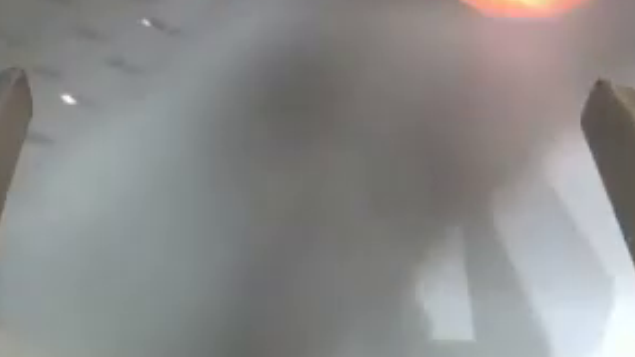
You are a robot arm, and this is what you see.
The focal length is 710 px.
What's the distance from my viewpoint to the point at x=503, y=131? 26.6 cm
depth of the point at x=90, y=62 30.0 cm
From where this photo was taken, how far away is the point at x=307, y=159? 28.1 cm
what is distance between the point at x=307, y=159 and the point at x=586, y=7 12.1 cm
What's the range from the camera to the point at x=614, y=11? 27.7 cm
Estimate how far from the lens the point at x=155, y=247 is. 28.3 cm
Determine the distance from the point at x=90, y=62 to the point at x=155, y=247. 8.6 cm
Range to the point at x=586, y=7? 28.0 cm
